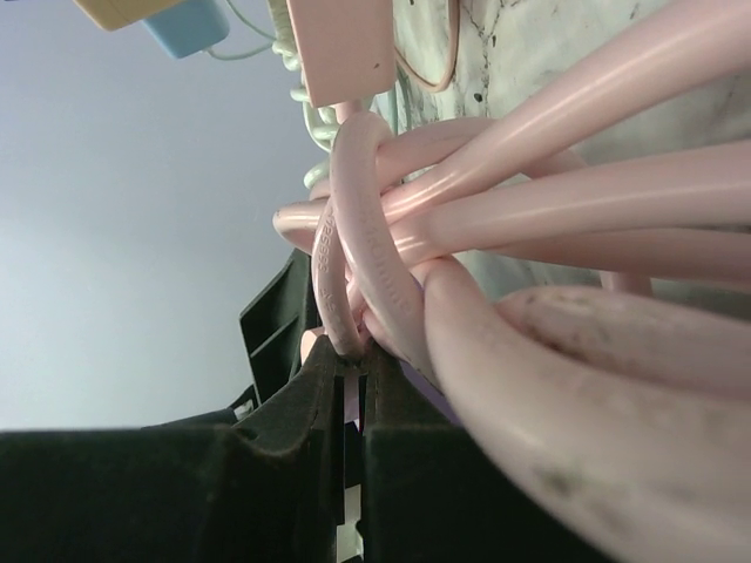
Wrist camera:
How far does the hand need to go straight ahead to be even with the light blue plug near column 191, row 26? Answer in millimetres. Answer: The gripper's remaining advance to be level with the light blue plug near column 191, row 26 is 206 millimetres.
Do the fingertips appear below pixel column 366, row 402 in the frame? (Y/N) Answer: N.
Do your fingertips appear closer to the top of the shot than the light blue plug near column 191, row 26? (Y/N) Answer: N.
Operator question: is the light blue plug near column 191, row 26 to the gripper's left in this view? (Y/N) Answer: Y
